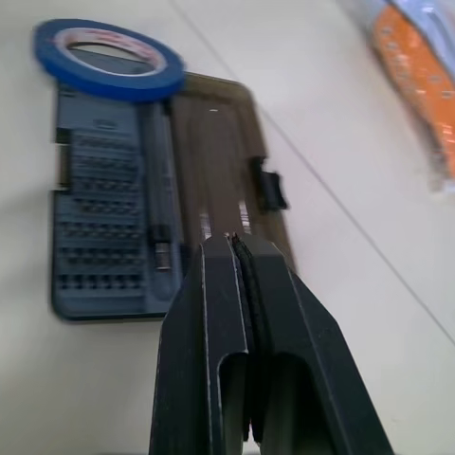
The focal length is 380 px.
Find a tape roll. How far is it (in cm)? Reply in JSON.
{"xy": [56, 35], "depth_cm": 25.1}
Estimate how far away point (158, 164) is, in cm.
25.9
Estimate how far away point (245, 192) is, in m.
0.282
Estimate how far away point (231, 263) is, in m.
0.074
